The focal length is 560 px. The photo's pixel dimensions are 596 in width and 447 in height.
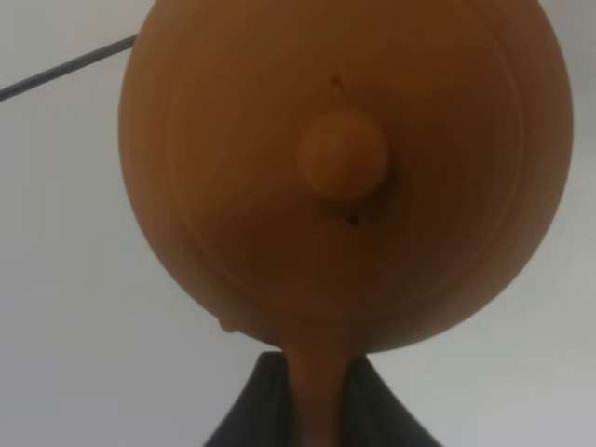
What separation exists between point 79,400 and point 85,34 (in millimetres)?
198

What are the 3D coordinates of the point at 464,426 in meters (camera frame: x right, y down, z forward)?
(0.090, 0.109, 0.305)

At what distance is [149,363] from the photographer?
0.990ft

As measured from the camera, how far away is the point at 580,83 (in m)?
0.23

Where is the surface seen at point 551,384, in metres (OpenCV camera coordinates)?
(0.127, 0.081, 0.284)

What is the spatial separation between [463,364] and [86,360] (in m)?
0.20

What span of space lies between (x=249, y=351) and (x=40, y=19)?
181 millimetres

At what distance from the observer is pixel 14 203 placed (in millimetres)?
269

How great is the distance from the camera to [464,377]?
29.3cm

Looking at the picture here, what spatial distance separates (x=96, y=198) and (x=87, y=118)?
0.127 feet

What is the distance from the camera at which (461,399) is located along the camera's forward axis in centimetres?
30.0

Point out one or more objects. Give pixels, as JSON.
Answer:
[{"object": "brown teapot", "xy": [279, 140]}]

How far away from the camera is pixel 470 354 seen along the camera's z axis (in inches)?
11.28

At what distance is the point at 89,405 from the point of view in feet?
1.04

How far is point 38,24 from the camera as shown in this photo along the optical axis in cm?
23.0
